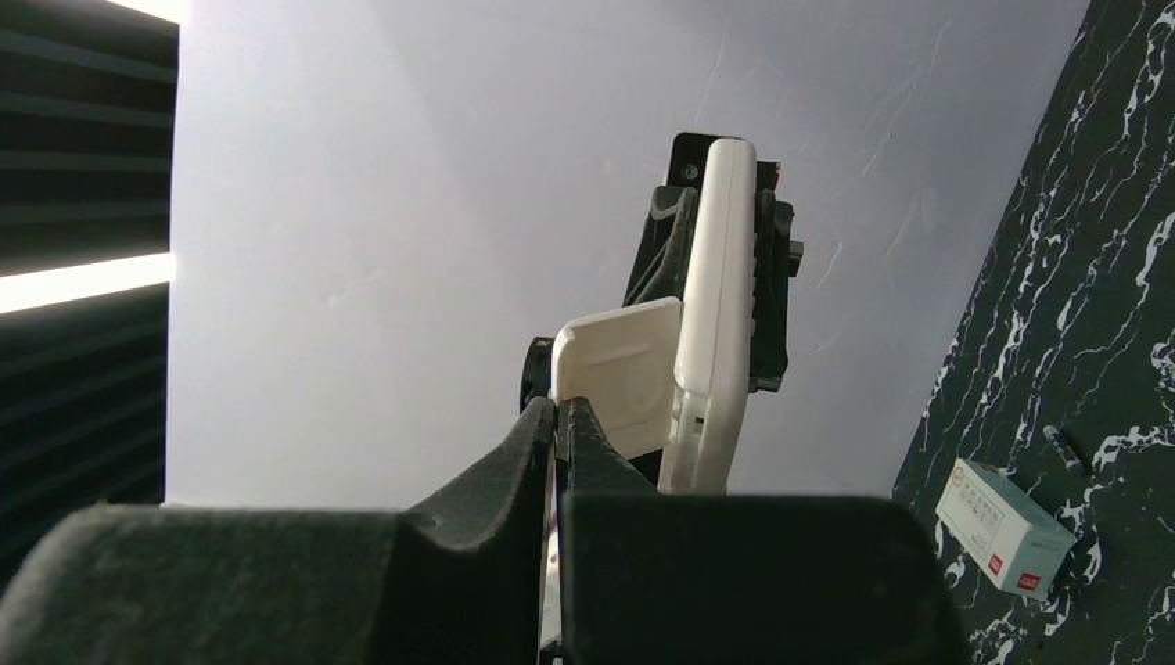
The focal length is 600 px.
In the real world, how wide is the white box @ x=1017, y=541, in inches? 2.5
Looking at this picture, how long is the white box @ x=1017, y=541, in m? 0.107
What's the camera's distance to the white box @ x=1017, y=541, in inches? 16.7
